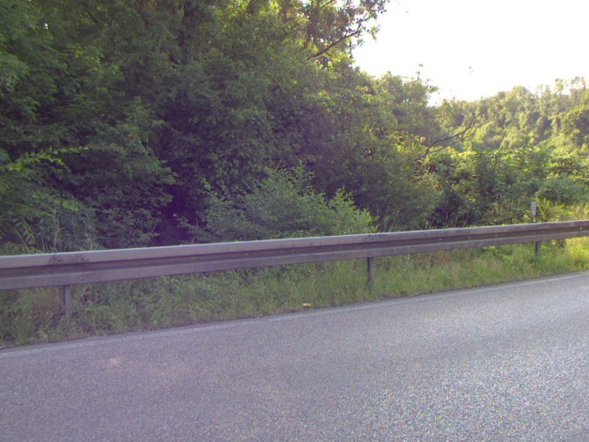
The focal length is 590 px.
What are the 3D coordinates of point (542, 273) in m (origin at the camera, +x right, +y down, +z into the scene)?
(3.93, 0.78, 9.53)

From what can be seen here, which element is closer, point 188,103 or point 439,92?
point 188,103

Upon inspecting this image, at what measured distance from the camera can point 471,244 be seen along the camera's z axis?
34.6 ft

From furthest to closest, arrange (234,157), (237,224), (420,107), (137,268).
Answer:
1. (420,107)
2. (234,157)
3. (237,224)
4. (137,268)

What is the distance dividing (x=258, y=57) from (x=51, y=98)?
5.67 metres

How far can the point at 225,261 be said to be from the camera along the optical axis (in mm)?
6689

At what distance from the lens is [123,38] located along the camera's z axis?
1351 centimetres

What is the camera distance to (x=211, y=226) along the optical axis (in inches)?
479

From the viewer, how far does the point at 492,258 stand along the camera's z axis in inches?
386

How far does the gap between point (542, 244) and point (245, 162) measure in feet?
25.7

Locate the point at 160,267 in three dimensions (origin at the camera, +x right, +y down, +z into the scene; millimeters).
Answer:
(-1427, 465, 6271)

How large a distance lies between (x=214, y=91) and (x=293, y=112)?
6276mm

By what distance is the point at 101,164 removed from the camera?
483 inches

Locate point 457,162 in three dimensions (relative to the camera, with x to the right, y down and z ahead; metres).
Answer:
(7.04, -2.46, 25.58)

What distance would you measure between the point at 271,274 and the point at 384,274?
5.35 feet

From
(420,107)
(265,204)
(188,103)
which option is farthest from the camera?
(420,107)

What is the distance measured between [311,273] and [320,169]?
357 inches

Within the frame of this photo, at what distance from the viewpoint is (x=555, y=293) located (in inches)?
307

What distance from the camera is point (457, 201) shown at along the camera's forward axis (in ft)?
71.9

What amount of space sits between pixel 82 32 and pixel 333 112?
6.84 m

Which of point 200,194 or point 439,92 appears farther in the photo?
point 439,92

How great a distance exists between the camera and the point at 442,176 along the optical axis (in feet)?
73.6

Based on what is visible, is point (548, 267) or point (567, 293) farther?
point (548, 267)
